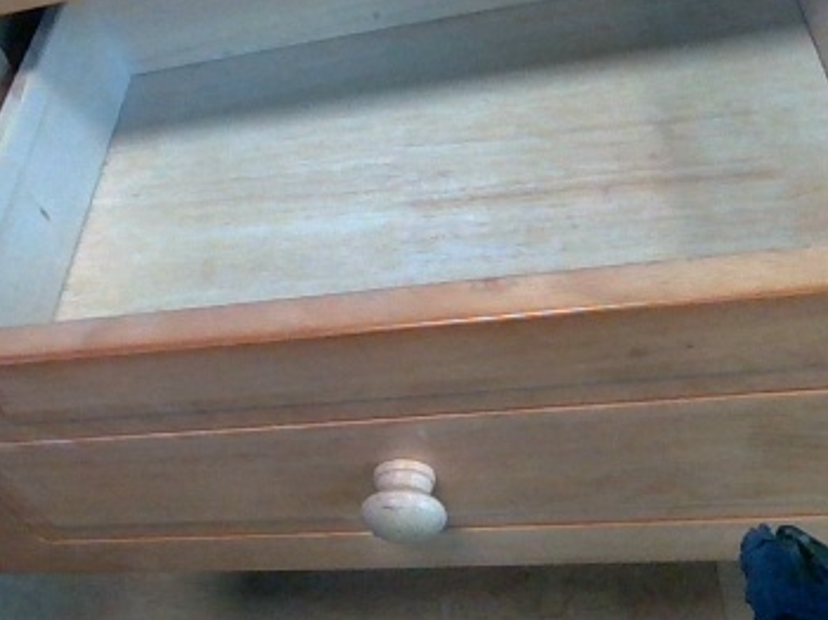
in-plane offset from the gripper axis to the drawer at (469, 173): 3 in right, 3 in down
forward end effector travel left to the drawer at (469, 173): 12 in
